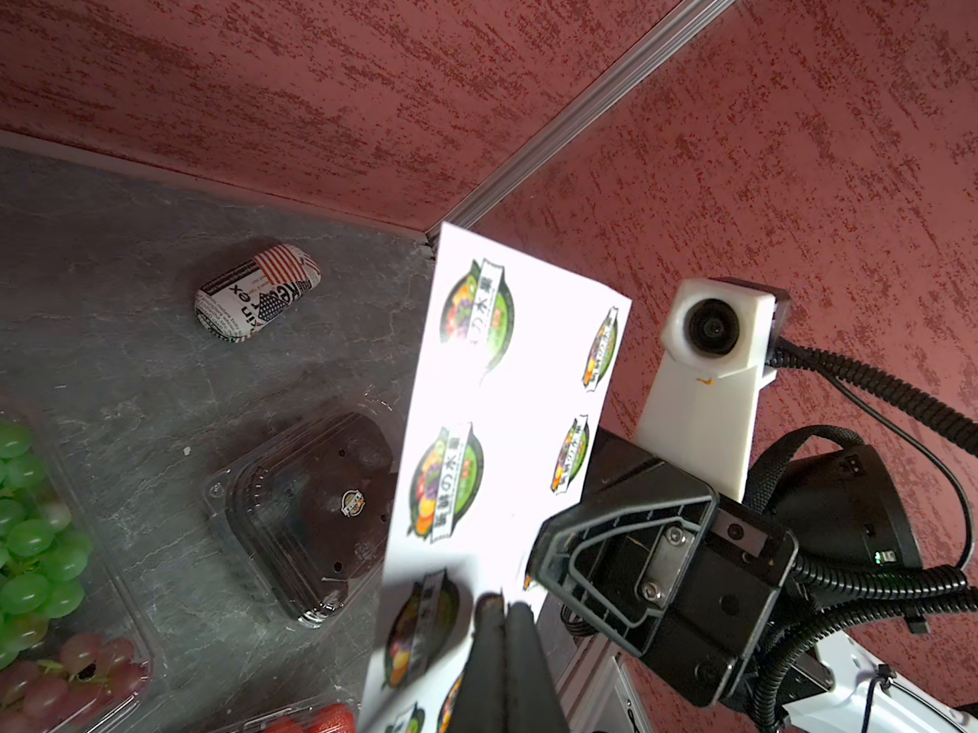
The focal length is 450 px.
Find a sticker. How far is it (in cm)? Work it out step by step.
Position in the image: (445, 482)
Edges: (424, 537), (468, 423)
Span in pixels = √((468 - 424)² + (537 - 423)²) = 122 px
Physical span ≈ 2.3 cm
Distance from the camera = focal length · physical span / span in pixels = 450 · 2.3 / 122 = 8.5 cm
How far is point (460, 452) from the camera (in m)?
0.09
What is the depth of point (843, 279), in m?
0.59
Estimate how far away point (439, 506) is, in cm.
9.2
